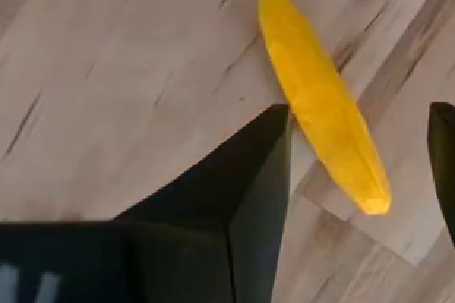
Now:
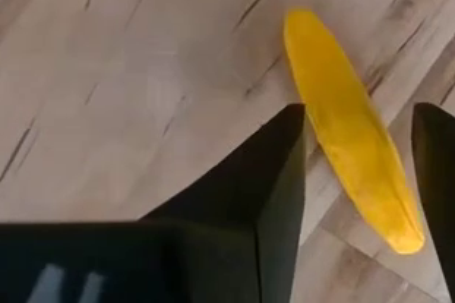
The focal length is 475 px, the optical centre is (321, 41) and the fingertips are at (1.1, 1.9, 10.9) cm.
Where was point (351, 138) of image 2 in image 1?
[321, 107]
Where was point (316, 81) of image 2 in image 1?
[290, 58]
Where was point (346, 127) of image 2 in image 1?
[316, 97]
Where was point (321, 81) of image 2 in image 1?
[294, 58]
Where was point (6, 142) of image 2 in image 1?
[15, 116]
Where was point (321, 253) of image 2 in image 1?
[298, 217]
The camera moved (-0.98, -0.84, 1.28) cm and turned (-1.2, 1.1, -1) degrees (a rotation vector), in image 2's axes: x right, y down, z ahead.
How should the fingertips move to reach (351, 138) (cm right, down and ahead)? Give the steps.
Match in image 1: (321, 107)
Lens distortion: small
With the camera's turn undone = (321, 107) rotated by (1.2, -1.1, 1) degrees = (311, 97)
Parallax in y = 97 − 138 = -41 px
Pixels from centre = 97 − 41 = 56 px
Depth = (focal length × move down − pixels from centre × move ahead) / parallax = (475 × (-0.84) − 56 × 1.28) / (-41) = (-399 − 71.68) / (-41) = -470.68 / (-41) = 11.5 cm
Right of the camera = (x − centre x) × depth / focal length = (351 − 321) × 11.5 / 475 = 0.7 cm
Down from the camera = (y − centre y) × depth / focal length = (138 − 41) × 11.5 / 475 = 2.3 cm
Offset = (right, down, depth) − fingertips = (0.7, 2.3, 11.5) − (1.1, 1.9, 10.9) = (-0.4, 0.4, 0.6) cm
Between the fingers? yes
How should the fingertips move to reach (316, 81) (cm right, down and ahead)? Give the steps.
Match in image 1: (290, 58)
Lens distortion: small
With the camera's turn undone = (290, 58) rotated by (1.2, -1.1, 1) degrees = (281, 47)
Parallax in x = 281 − 316 = -35 px
Pixels from centre = 281 − 321 = -40 px
Depth = (focal length × move right − pixels from centre × move ahead) / parallax = (475 × (-0.98) − (-40) × 1.28) / (-35) = (-465.5 − (-51.2)) / (-35) = -414.3 / (-35) = 11.8 cm
Right of the camera = (x − centre x) × depth / focal length = (316 − 321) × 11.8 / 475 = -0.1 cm
Down from the camera = (y − centre y) × depth / focal length = (81 − 41) × 11.8 / 475 = 1.0 cm
Offset = (right, down, depth) − fingertips = (-0.1, 1.0, 11.8) − (1.1, 1.9, 10.9) = (-1.2, -0.9, 0.9) cm
Between the fingers? maybe
